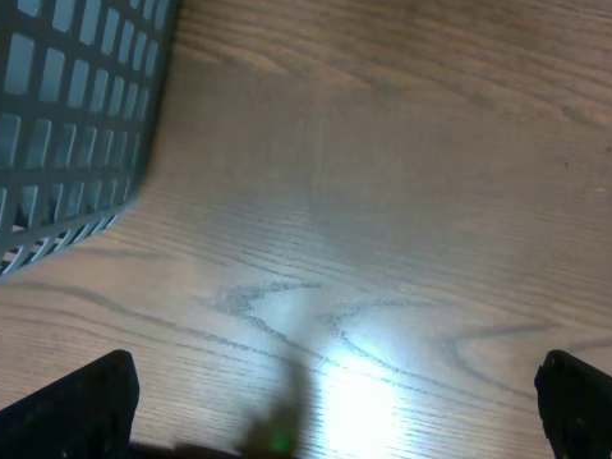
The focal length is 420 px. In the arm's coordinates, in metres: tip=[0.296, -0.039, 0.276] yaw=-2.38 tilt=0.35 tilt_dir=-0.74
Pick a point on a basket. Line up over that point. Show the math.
Basket: pixel (44, 67)
Where the gripper would land: (340, 232)
Gap right in the picture ≈ -0.144 m
Gap up in the picture ≈ 0.100 m
Picture right, in the arm's axes = (cos(yaw), sin(yaw)) = (cos(-2.38), sin(-2.38)) = (-0.724, -0.690)
Picture up, in the arm's axes = (-sin(yaw), cos(yaw)) = (0.690, -0.724)
Move = gap right × picture right + gap up × picture up = -0.144 × (-0.724, -0.690) + 0.100 × (0.690, -0.724) = (0.173, 0.027) m
Goal = tip + move = (0.296, -0.039) + (0.173, 0.027) = (0.469, -0.012) m
Length of the move = √(0.173² + 0.027²) = 0.175 m
Already lined up (within 0.02 m)? 0.175 ≥ 0.02, so no
